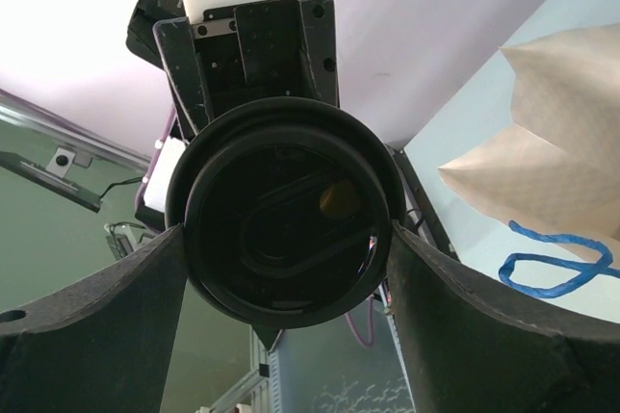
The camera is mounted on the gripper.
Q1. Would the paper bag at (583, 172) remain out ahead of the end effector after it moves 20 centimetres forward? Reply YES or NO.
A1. NO

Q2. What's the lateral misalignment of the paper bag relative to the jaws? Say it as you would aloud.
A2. right twenty-seven centimetres

